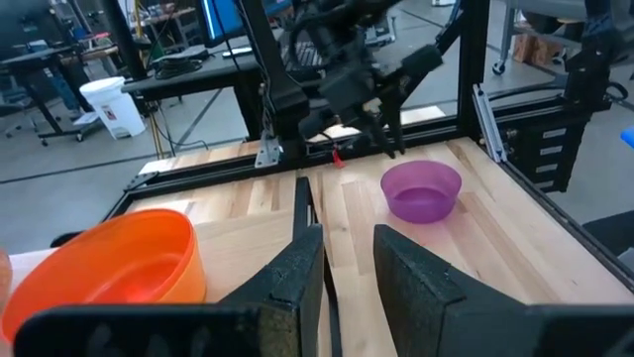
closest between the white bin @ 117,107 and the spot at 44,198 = spot at 44,198
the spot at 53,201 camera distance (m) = 2.70
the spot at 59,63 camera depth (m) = 4.08
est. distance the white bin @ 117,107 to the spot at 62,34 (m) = 1.60
